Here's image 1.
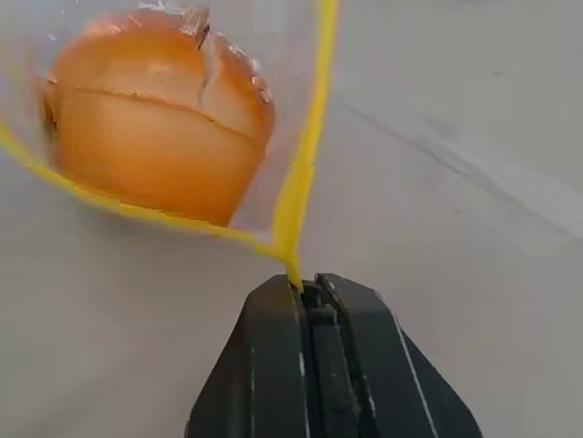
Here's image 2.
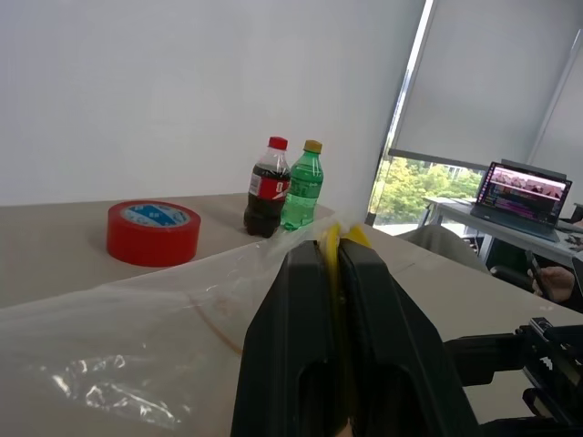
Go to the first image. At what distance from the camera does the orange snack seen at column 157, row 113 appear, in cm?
Roughly 13.1 cm
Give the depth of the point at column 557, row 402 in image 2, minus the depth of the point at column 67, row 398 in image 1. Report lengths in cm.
4.5 cm
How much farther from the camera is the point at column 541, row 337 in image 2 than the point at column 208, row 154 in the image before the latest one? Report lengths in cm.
5.0 cm
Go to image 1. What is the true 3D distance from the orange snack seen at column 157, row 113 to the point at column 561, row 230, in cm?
Roughly 15.9 cm
